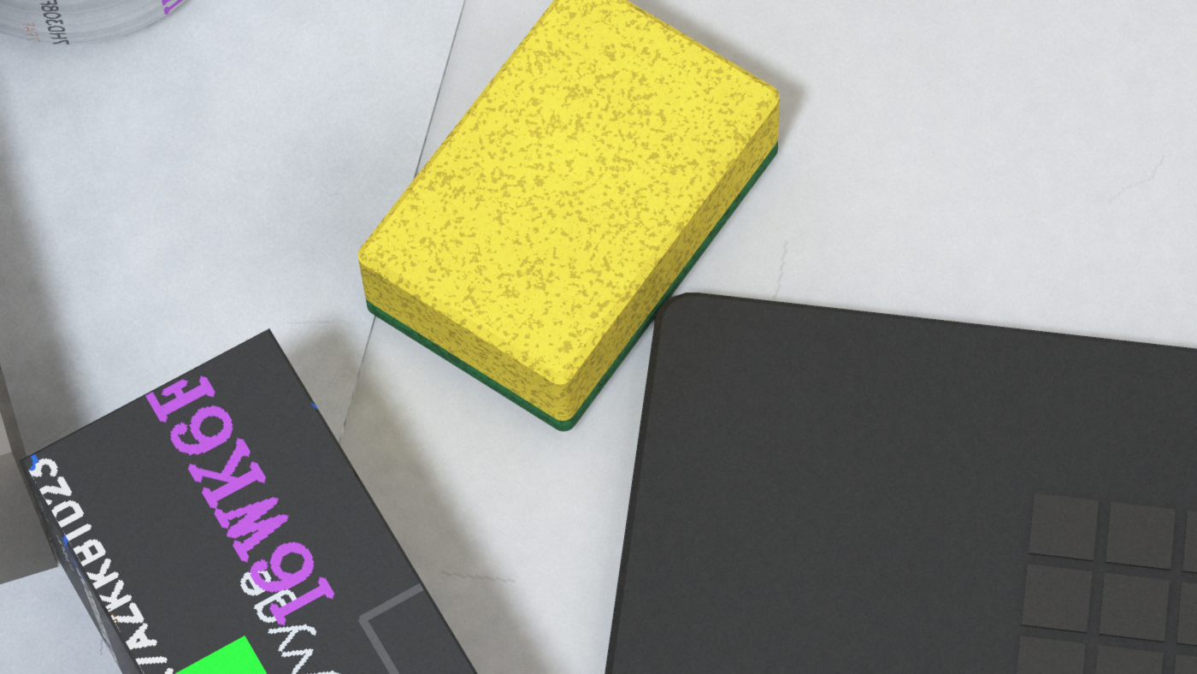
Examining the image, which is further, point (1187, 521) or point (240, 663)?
point (1187, 521)

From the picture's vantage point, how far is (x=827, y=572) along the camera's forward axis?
3.309 feet

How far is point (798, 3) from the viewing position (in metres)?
1.088

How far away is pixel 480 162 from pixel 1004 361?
0.464 feet

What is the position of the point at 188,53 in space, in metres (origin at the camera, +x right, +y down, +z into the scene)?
(-0.109, -0.075, 1.083)

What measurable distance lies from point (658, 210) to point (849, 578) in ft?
0.341

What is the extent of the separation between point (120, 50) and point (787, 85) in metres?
0.177

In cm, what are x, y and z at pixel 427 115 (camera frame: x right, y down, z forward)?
(-4.5, -5.8, 107.4)

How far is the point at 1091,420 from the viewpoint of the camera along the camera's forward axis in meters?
1.024

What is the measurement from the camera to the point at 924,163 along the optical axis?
1.068 m

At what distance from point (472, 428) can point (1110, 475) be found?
6.36 inches

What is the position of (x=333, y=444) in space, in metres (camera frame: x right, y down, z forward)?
(-0.063, 0.025, 0.961)

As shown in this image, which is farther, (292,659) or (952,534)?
(952,534)

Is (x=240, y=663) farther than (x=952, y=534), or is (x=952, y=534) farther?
(x=952, y=534)

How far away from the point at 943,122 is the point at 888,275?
47mm

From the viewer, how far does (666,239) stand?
1.022m

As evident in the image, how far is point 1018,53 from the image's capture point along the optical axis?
3.544 feet

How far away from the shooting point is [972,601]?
3.296 ft

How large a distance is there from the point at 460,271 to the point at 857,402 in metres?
0.105

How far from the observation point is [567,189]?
102.7 cm

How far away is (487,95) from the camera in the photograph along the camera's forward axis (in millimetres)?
1039
